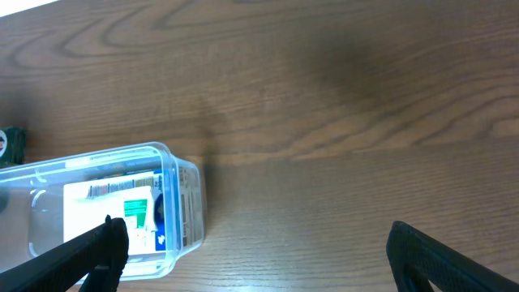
On which side, left or right, of the fingers is the container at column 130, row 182?

left

How far must the end effector move forward until its tips are level with the container (cm)?

~19.6 cm

